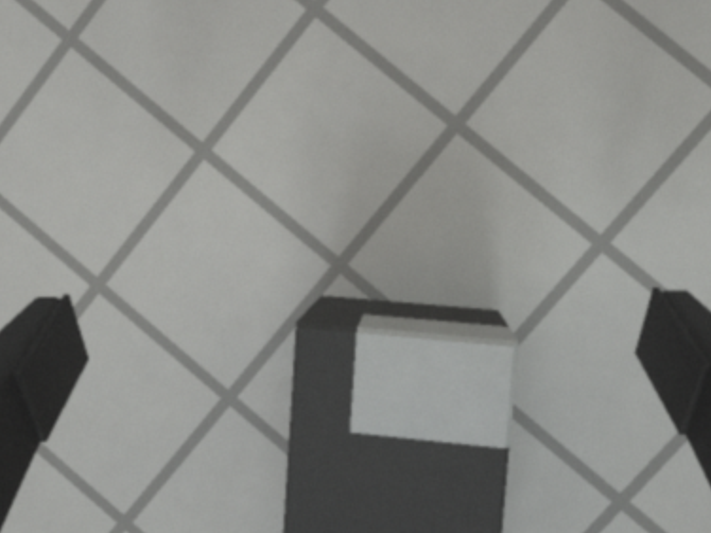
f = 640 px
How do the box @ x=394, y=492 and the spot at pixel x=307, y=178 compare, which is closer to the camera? the box @ x=394, y=492
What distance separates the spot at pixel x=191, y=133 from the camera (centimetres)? 13.1 cm
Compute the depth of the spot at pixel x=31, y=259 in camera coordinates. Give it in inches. 5.4 in
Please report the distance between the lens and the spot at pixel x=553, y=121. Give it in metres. 0.123 m
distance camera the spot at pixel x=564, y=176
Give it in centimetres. 12.4 cm
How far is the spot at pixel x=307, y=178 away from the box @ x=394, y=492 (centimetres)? 6.2 cm
